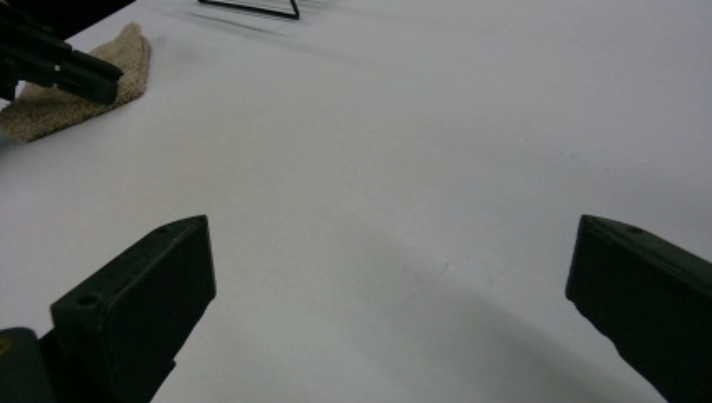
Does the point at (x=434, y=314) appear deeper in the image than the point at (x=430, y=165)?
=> no
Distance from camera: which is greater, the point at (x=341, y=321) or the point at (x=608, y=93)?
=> the point at (x=608, y=93)
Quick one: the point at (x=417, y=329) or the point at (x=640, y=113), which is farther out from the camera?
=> the point at (x=640, y=113)
